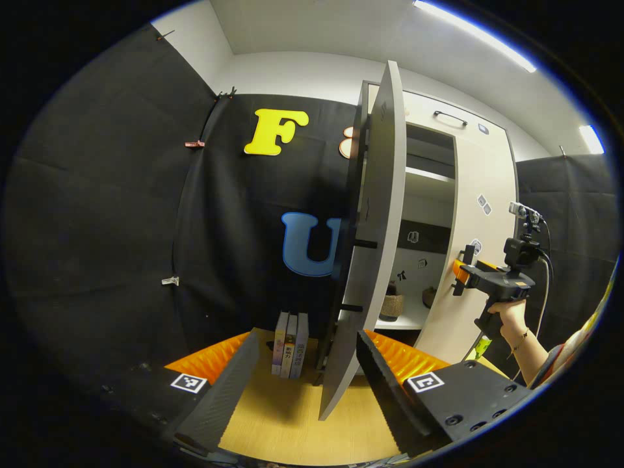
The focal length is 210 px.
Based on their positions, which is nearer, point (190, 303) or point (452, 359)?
point (452, 359)

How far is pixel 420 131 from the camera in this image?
0.48 metres

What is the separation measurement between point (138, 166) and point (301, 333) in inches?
33.69

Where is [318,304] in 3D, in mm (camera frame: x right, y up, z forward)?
(32, -400, 983)

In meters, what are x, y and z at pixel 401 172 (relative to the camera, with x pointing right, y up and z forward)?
(0.105, 0.082, 0.218)

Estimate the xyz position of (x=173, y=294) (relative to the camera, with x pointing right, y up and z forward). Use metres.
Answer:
(-0.637, -0.314, 0.761)

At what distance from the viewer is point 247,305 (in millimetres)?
949

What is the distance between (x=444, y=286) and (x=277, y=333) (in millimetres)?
528

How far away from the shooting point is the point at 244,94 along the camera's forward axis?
833mm

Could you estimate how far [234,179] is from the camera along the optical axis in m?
0.87

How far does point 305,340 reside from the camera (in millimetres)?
586

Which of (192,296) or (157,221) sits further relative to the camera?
(192,296)

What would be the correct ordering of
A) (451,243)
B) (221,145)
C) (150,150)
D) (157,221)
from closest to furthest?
(451,243) → (150,150) → (157,221) → (221,145)

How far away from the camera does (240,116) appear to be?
837mm

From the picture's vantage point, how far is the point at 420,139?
0.53m

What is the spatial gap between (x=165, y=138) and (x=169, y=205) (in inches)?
12.66

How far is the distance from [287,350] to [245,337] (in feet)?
1.93

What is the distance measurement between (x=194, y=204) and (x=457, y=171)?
3.251ft

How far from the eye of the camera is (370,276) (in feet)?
0.85

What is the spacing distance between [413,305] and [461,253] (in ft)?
0.98

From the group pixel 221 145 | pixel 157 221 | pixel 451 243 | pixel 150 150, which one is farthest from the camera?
pixel 221 145

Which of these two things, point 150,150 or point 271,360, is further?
point 271,360

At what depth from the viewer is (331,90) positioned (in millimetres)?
924
